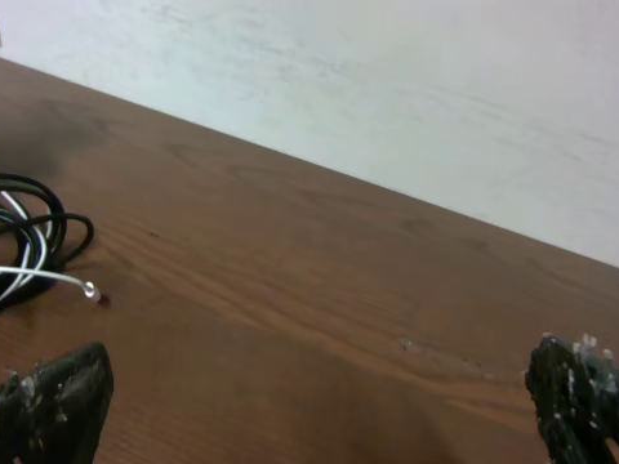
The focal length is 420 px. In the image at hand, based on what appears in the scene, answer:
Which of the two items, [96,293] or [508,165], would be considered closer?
[96,293]

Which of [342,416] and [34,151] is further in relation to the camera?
[34,151]

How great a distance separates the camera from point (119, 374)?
277mm

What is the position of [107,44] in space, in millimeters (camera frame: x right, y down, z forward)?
(-323, -300, 665)

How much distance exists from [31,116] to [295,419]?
1.776ft

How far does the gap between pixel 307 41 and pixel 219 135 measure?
0.650 ft

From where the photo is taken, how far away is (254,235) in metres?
0.453

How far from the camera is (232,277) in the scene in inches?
15.22

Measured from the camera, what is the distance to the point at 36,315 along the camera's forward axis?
0.299 metres

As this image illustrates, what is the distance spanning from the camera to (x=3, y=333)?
27.9 centimetres

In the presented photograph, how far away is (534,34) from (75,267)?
1.877 ft

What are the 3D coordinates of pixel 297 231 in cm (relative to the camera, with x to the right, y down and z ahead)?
(-1.4, -0.1, 48.2)

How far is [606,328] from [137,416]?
0.491 metres

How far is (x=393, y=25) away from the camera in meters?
0.549

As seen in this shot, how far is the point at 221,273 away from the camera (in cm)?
38.6

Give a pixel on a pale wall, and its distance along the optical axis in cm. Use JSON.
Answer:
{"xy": [419, 103], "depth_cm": 58.3}

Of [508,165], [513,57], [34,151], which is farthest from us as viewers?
[508,165]

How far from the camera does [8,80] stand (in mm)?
651
